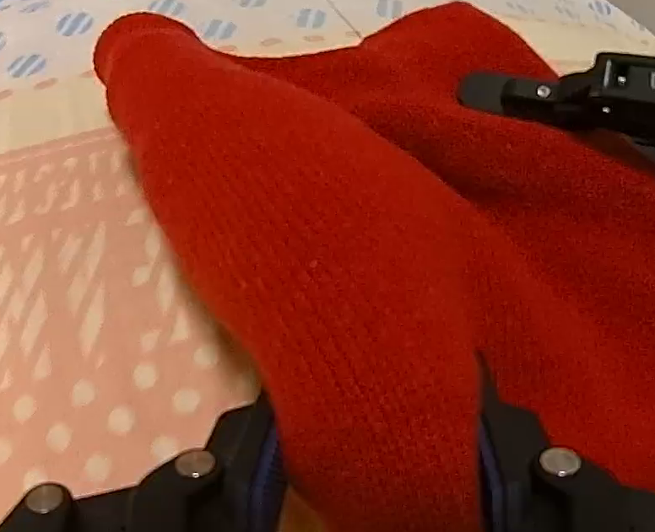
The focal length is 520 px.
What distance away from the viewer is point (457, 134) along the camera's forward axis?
0.18 metres

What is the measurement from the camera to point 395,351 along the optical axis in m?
0.09

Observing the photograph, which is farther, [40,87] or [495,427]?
[40,87]

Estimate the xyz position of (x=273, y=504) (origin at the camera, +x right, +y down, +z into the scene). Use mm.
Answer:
(-10, 42, 83)

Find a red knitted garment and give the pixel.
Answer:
(391, 233)

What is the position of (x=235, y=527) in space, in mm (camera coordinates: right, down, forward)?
(-15, 40, 71)

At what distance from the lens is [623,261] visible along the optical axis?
155 mm

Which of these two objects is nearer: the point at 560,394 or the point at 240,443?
the point at 240,443

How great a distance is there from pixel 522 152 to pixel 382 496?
0.13m

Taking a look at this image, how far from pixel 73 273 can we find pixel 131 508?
15.6 centimetres

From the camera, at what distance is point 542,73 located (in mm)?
201

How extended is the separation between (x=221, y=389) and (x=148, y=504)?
0.11 m

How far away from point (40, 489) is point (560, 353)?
138 millimetres

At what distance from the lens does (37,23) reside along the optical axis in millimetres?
332

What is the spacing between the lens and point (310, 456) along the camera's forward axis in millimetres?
91

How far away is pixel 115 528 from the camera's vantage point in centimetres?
7.1

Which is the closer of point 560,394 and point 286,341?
point 286,341

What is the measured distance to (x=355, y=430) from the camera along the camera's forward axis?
8.8 centimetres
